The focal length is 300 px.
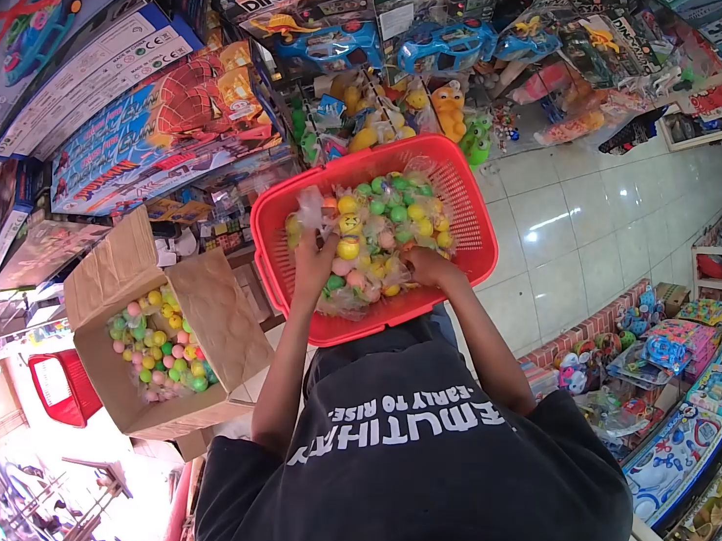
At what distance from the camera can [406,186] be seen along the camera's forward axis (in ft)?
2.067

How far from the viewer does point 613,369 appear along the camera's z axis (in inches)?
39.64

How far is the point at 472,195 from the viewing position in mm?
508

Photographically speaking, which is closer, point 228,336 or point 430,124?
point 228,336

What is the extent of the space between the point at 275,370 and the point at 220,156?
1.171ft

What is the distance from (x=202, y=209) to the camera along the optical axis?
2.490 ft

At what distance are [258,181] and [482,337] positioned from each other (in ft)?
3.081

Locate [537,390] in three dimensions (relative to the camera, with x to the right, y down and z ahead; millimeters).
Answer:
(796, 544, 1117)

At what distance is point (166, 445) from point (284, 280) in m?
1.267

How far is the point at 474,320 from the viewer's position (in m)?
0.428

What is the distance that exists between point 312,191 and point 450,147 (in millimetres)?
256

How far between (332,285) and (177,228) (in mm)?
544

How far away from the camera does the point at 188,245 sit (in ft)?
3.922

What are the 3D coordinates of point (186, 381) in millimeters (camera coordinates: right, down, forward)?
(-461, 291, 654)

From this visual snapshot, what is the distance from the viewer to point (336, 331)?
538 millimetres

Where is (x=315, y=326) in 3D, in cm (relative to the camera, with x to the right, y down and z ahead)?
(-8.9, 10.9, 57.8)

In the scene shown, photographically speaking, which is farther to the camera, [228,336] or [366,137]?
[366,137]

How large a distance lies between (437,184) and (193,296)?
0.544m

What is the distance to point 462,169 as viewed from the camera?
498mm

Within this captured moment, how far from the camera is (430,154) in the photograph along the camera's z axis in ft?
1.786
